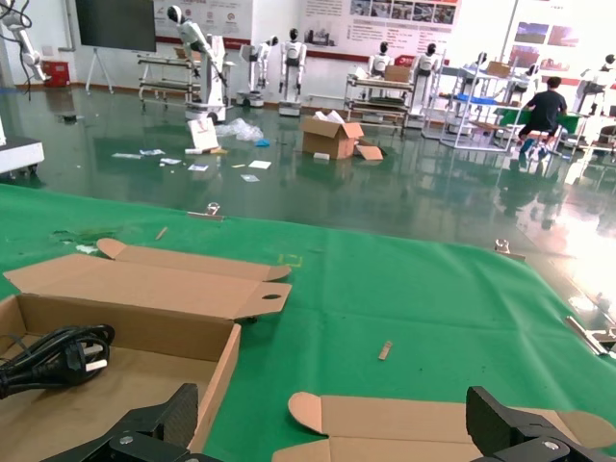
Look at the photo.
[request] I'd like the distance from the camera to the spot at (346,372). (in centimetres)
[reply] 40.8 centimetres.
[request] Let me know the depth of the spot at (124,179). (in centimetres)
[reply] 305.8 centimetres.
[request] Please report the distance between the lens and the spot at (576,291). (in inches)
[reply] 82.2 inches.
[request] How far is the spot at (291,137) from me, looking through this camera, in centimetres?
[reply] 490.8 centimetres.
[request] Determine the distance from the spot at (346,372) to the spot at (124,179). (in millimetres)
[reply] 3126 millimetres.
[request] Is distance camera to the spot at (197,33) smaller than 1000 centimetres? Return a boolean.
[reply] True
